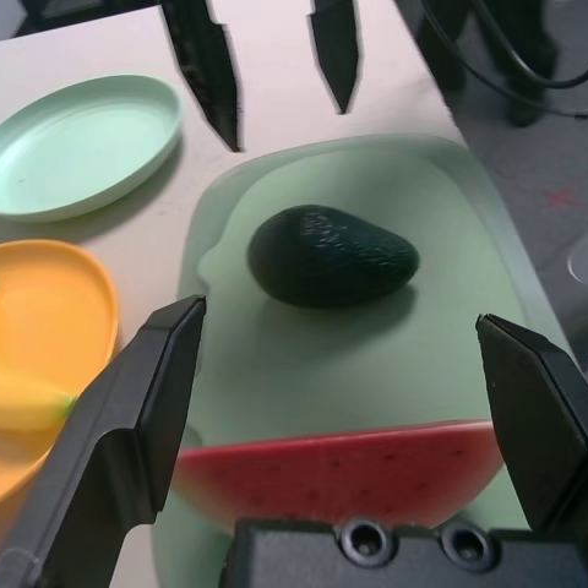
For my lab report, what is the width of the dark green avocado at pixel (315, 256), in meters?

0.049 m.

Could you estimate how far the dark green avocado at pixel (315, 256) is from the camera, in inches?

8.9 in.

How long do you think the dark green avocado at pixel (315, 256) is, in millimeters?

85 mm.

